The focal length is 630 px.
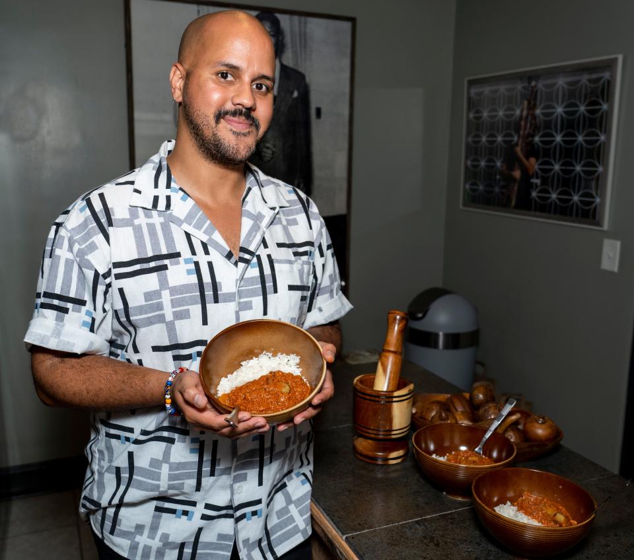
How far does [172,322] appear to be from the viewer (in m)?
1.25

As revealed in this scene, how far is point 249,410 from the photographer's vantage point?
112 centimetres

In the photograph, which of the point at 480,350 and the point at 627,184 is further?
the point at 480,350

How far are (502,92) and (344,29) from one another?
36.4 inches

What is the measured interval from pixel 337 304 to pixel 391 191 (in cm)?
234

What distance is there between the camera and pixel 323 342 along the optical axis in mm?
1368

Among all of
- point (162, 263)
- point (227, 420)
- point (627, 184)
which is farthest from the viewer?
point (627, 184)

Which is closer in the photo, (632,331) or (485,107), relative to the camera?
(632,331)

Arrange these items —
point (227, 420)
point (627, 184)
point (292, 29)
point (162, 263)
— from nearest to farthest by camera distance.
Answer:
point (227, 420) < point (162, 263) < point (627, 184) < point (292, 29)

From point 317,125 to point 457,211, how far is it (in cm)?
102

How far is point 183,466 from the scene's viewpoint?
1269mm

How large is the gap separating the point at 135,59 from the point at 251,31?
1.93m

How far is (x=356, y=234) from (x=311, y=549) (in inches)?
96.0

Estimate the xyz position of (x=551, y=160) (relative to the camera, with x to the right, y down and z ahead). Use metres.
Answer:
(1.13, -0.58, 3.05)

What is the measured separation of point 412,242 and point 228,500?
2794 millimetres

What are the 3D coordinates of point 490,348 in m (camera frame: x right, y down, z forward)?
(0.99, 0.39, 3.59)

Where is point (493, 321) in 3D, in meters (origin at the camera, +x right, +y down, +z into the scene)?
(0.99, 0.24, 3.55)

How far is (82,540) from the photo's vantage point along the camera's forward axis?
2.85 metres

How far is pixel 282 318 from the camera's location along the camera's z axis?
1.39m

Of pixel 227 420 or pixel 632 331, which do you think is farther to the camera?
pixel 632 331

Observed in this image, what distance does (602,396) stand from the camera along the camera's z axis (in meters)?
2.85

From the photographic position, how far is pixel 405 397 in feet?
4.77

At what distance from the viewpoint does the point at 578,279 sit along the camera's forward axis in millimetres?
2943
